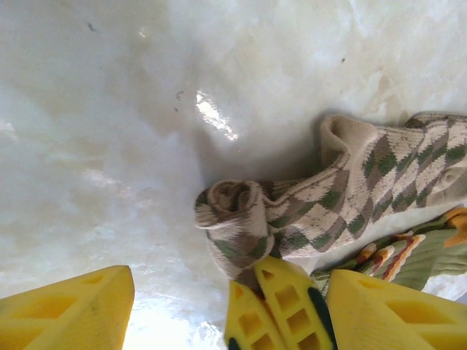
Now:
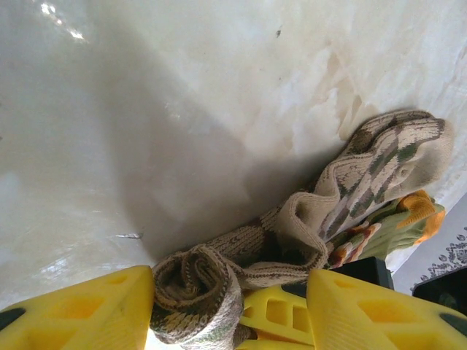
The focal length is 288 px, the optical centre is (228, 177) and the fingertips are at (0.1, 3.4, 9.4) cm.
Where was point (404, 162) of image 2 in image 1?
[451, 166]
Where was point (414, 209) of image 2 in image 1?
[464, 229]
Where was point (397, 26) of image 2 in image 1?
[442, 57]
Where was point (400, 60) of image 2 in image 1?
[446, 84]
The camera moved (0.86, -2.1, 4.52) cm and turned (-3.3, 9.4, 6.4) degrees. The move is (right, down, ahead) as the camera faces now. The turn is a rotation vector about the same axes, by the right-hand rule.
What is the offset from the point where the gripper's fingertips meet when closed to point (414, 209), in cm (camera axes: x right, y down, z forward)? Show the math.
Same point in image 1: (464, 229)
Lens distortion: small
With the camera's turn undone = (464, 229) rotated by (3.3, -9.4, -6.4) degrees = (396, 186)
Shift in y = 186 − 209 = -23 px
Pixels from centre = 186 − 177 = 9 px
Depth = (focal length × move down − pixels from centre × move ahead) / shift = (288 × (-2.1) − 9 × 4.52) / (-23) = (-604.8 − 40.68) / (-23) = -645.48 / (-23) = 28.1 cm
Right of the camera ≈ 18.4 cm
Down from the camera ≈ 3.2 cm
From the fingertips = (right, down, depth) − fingertips = (18.4, 3.2, 28.1) − (0.1, 3.4, 9.4) = (18.3, -0.2, 18.7) cm
Between the fingers? no
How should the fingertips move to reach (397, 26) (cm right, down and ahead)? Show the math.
Same point in image 1: (442, 57)
Lens distortion: small
With the camera's turn undone = (442, 57) rotated by (3.3, -9.4, -6.4) degrees = (367, 30)
Shift in x = 367 − 397 = -30 px
Pixels from centre = 367 − 228 = 139 px
Depth = (focal length × move right − pixels from centre × move ahead) / shift = (288 × 0.86 − 139 × 4.52) / (-30) = (247.68 − 628.28) / (-30) = -380.6 / (-30) = 12.7 cm
Right of the camera = (x − centre x) × depth / focal length = (397 − 228) × 12.7 / 288 = 7.5 cm
Down from the camera = (y − centre y) × depth / focal length = (26 − 177) × 12.7 / 288 = -6.7 cm
From the fingertips = (right, down, depth) − fingertips = (7.5, -6.7, 12.7) − (0.1, 3.4, 9.4) = (7.4, -10.1, 3.3) cm
Between the fingers? no
